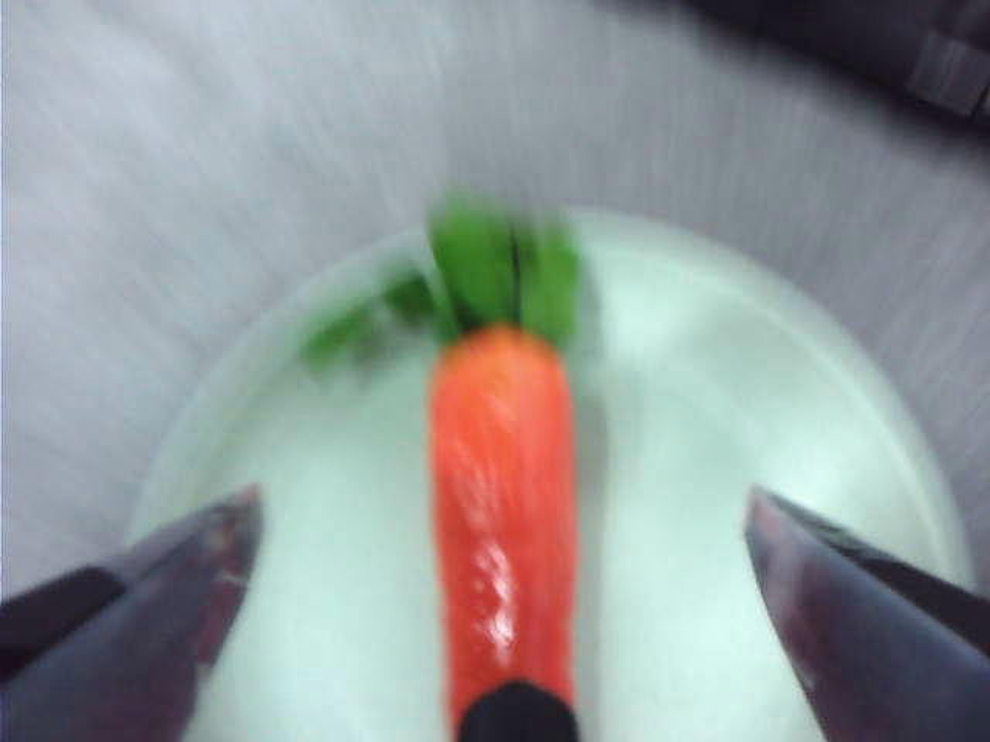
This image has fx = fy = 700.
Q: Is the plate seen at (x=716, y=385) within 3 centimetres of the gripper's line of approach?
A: no
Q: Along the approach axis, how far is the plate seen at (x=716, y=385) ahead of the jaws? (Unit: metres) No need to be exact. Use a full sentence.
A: The approach-axis offset between the TCP and the plate seen at (x=716, y=385) is 0.08 metres.
